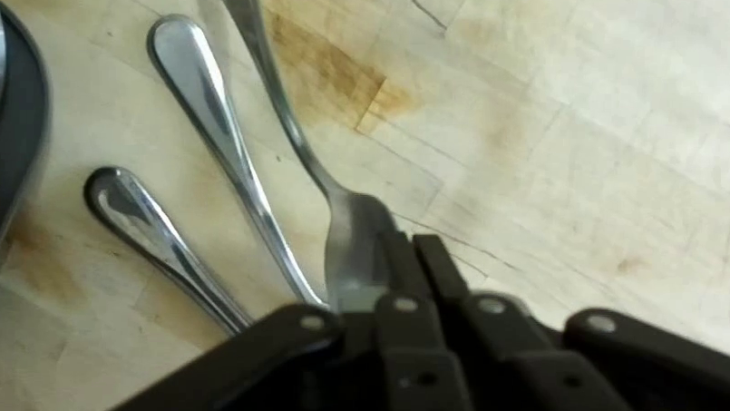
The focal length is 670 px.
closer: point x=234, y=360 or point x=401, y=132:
Point x=234, y=360
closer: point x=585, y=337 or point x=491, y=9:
Point x=585, y=337
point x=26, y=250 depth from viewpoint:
27.7cm
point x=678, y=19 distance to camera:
24.9cm
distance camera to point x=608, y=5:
24.8cm
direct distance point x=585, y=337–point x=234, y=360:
6.2cm
